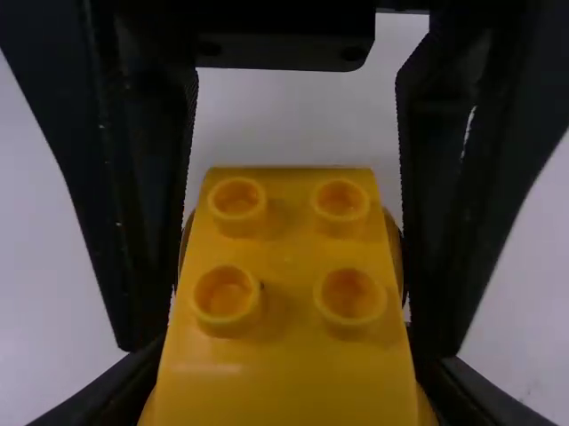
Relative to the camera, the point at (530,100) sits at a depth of 0.049m.
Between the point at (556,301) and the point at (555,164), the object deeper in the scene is the point at (555,164).
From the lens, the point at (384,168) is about 0.143m away.
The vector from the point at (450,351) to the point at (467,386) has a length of 0.007m.
